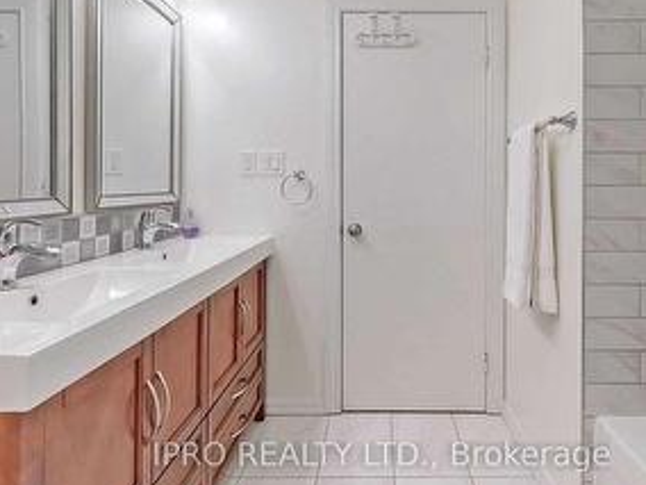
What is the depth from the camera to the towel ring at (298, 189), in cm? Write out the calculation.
Opposite edges: (278, 187), (313, 187)
True size across the view ≈ 17.2 cm
Size in the image = 313 - 278 = 35 px
Focal length ≈ 560 px
Depth = focal length * true size / size in the image = 560 * 17.2 / 35 = 275.2 cm
